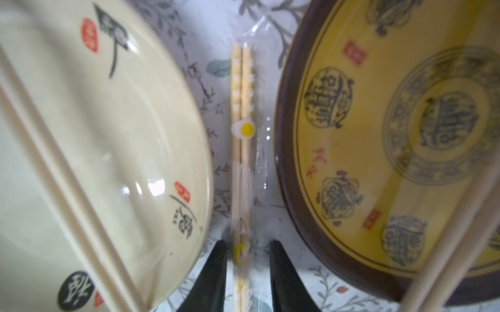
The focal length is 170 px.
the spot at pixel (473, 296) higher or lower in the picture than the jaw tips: Lower.
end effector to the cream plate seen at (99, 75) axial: 1.5cm.
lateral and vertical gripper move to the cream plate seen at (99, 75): Left 6.3cm and up 8.2cm.
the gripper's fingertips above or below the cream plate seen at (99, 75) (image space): Below.
